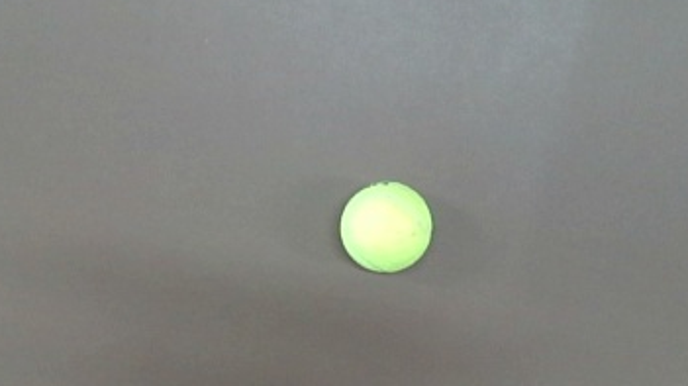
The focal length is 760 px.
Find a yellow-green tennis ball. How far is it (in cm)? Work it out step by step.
Position in the image: (387, 220)
Edges: (342, 227), (432, 227)
Size in pixels = 432 - 342 = 90 px
True size ~ 6.4 cm
Distance from the camera = focal length * true size / size in pixels = 760 * 6.4 / 90 = 54.0 cm
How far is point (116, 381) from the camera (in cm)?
63.0
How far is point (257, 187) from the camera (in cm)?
59.1
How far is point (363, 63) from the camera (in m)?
0.567
